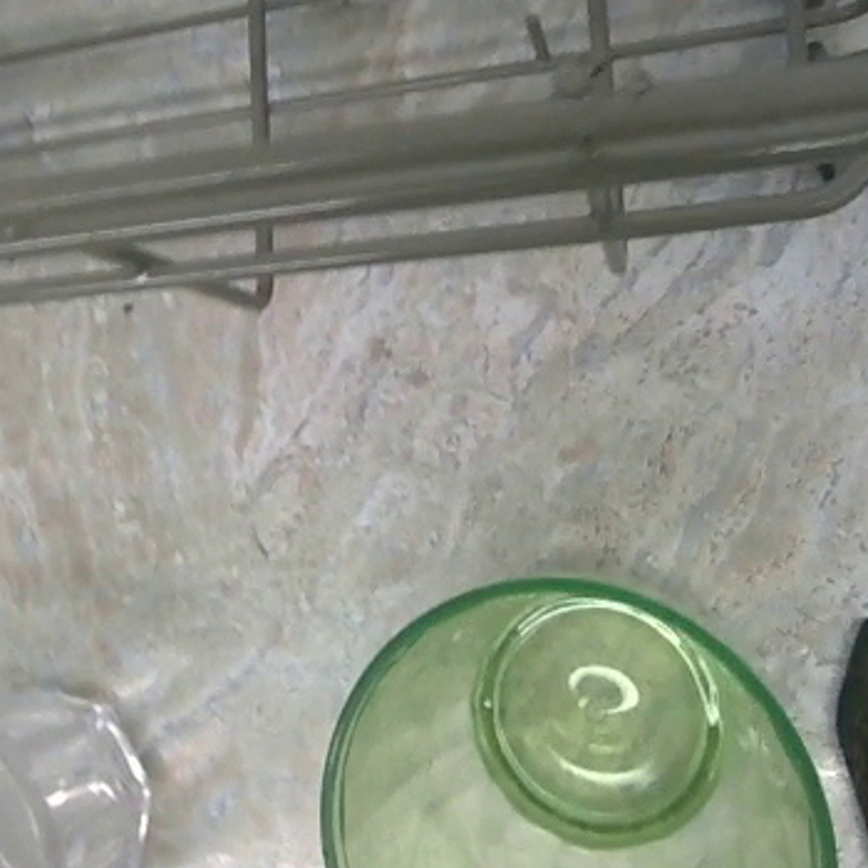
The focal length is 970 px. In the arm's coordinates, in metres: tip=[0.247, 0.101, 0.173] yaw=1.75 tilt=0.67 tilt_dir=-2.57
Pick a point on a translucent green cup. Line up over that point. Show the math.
Translucent green cup: pixel (554, 747)
Spot straight below the gripper: (573, 552)
Offset right in the picture ≈ -0.007 m
Offset up in the picture ≈ -0.049 m
Picture right, in the arm's axes = (cos(yaw), sin(yaw)) = (cos(1.75), sin(1.75)) = (-0.178, 0.984)
Picture up, in the arm's axes = (-sin(yaw), cos(yaw)) = (-0.984, -0.178)
Move = offset right × picture right + offset up × picture up = -0.007 × (-0.178, 0.984) + (-0.049) × (-0.984, -0.178) = (0.049, 0.002) m
Target = tip + move = (0.247, 0.101) + (0.049, 0.002) = (0.296, 0.103) m
Length of the move = √(0.049² + 0.002²) = 0.049 m
Lined up before the move (within 0.02 m)? 0.049 ≥ 0.02, so no
